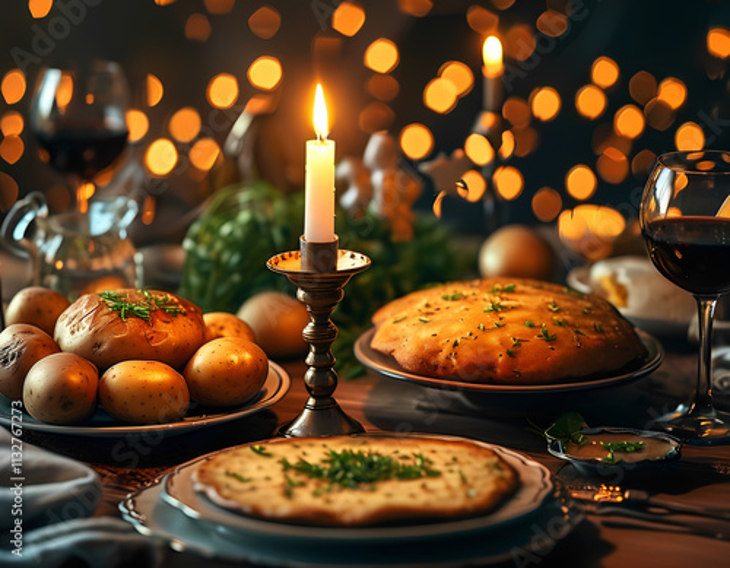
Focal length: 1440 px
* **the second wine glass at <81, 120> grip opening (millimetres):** 100
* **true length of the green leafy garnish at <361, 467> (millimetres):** 100
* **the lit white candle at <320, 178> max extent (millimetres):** 116
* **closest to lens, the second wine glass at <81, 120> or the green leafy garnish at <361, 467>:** green leafy garnish
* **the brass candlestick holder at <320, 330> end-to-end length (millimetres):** 146
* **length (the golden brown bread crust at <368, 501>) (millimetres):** 198
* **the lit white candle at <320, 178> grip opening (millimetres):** 21
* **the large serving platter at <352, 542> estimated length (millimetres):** 273
